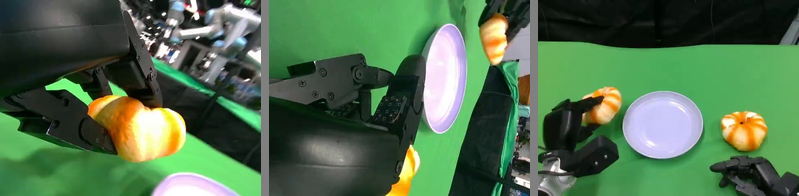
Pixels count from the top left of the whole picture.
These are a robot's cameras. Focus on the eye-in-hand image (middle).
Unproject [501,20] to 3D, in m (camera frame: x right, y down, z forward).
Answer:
(0.173, -0.135, 0.269)

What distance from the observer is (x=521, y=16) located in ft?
0.879

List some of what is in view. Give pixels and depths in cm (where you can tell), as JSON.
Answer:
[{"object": "held roll", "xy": [493, 36], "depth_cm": 27.7}, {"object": "plate", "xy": [446, 81]}]

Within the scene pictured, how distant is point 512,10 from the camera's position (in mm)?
269

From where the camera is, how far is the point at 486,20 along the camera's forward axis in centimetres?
28.1

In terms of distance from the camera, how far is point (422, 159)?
31.8 cm

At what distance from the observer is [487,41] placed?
0.939 feet

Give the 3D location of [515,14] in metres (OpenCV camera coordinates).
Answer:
(0.199, -0.146, 0.272)

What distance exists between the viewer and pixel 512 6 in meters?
0.267

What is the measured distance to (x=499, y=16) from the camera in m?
0.272

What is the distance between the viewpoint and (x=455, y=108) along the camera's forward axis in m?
0.350
